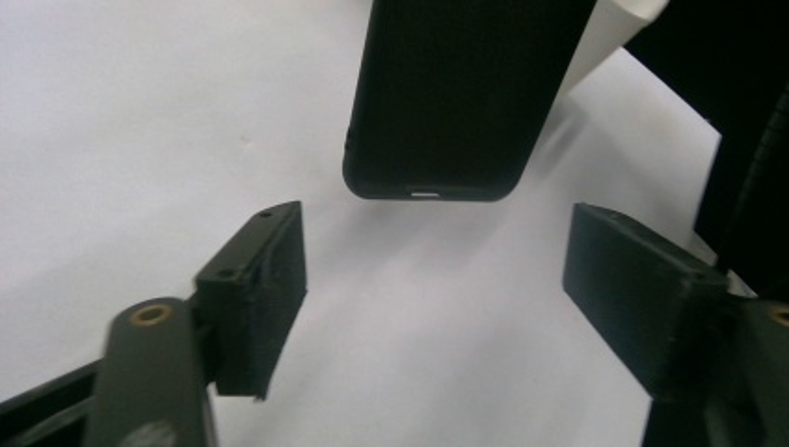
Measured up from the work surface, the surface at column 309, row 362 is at 0.0 inches.
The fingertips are 3.2 inches off the work surface.
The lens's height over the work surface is 6.7 inches.
